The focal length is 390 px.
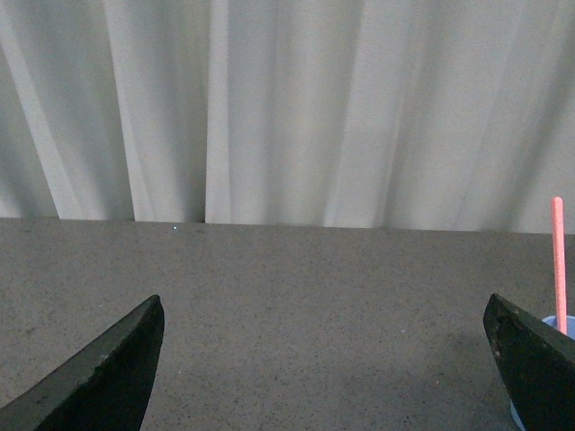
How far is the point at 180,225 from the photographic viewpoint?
66.8 centimetres

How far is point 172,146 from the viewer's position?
1.979ft

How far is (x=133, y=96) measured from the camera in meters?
0.544

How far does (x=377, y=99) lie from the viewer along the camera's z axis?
1.821ft

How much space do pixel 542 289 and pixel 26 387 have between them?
2.133ft

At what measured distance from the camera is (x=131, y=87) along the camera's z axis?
1.758 ft

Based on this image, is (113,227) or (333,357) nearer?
(333,357)

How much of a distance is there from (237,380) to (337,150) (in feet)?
1.228

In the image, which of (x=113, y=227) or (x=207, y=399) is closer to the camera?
(x=207, y=399)

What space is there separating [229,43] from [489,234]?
1.704ft

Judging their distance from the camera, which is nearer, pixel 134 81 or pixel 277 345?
pixel 277 345

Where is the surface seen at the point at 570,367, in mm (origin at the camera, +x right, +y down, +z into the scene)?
(54, 29, 72)

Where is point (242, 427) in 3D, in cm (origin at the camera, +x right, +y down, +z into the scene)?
(-4.3, 20.0, 35.4)

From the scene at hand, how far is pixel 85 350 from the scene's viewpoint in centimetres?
7.5

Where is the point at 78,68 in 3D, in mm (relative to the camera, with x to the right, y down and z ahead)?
(-303, -214, 560)

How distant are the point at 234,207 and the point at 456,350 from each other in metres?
0.397

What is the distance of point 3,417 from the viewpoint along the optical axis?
0.194ft

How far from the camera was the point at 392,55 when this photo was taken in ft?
1.716

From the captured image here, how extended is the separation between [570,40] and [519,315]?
61.5cm

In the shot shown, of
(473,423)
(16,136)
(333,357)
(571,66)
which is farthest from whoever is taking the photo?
(16,136)

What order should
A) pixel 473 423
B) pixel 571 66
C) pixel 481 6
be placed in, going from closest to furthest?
1. pixel 473 423
2. pixel 481 6
3. pixel 571 66

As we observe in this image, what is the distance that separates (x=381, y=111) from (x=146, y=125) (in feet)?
1.135

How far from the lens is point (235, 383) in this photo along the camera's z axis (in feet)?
1.298
